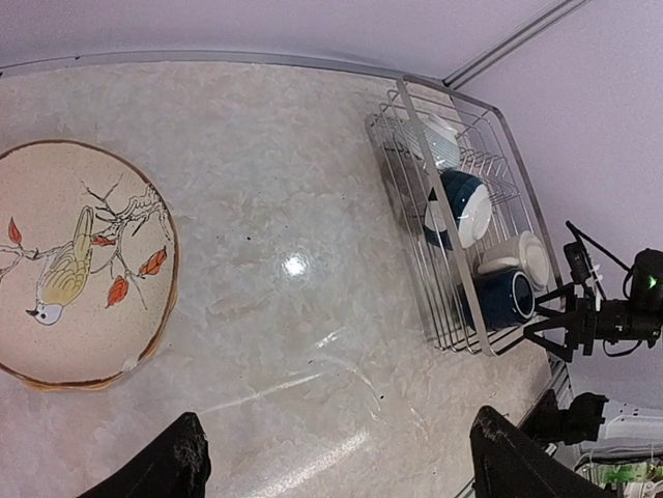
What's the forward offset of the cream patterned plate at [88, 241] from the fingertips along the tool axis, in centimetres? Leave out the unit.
16.8
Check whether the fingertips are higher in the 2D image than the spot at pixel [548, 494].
yes
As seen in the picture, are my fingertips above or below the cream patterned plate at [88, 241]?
below
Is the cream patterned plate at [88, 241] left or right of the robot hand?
left
